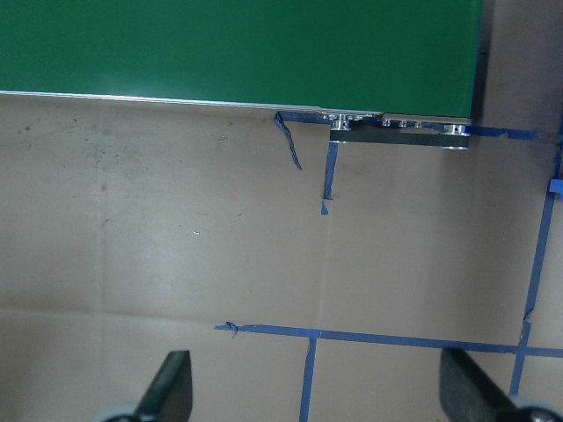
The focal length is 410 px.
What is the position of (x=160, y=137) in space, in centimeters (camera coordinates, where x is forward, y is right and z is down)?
(43.8, -13.1, -7.9)

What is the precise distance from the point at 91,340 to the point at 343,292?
0.297 meters

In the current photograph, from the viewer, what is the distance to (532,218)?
0.441 m

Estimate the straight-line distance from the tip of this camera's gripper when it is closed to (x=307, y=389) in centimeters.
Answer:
35.2

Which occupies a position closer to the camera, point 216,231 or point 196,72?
point 196,72

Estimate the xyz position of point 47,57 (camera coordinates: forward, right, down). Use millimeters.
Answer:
(362, -209, -137)

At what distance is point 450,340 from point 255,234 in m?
0.253

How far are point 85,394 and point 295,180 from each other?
0.357 m

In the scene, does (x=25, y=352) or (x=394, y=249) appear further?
(x=25, y=352)

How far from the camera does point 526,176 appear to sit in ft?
1.426

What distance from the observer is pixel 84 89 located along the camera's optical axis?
1.193ft

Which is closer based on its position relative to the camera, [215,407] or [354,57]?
[354,57]

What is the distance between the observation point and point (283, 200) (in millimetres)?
445

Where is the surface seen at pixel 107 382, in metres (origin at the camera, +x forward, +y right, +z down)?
(0.484, -0.208, 0.204)

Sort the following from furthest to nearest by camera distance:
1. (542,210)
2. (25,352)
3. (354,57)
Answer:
(25,352) > (542,210) > (354,57)

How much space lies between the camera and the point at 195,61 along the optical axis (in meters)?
0.358

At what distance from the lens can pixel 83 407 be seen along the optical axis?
1.605 ft

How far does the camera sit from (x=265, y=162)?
1.442 ft

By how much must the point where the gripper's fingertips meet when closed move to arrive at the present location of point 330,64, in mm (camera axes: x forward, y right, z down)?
(195, 29, -185)

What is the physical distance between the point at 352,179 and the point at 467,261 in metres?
0.157

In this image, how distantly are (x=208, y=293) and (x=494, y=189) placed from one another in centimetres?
33.3

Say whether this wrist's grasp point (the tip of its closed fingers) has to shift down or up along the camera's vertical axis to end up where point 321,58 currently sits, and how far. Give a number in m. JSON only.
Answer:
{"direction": "up", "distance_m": 0.190}

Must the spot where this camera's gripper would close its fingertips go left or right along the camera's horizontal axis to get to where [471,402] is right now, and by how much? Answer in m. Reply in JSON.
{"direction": "right", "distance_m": 0.044}

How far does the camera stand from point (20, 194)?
0.451 meters

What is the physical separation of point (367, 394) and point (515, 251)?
0.233 meters

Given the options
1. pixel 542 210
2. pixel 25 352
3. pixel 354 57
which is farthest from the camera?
pixel 25 352

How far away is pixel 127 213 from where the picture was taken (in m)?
0.452
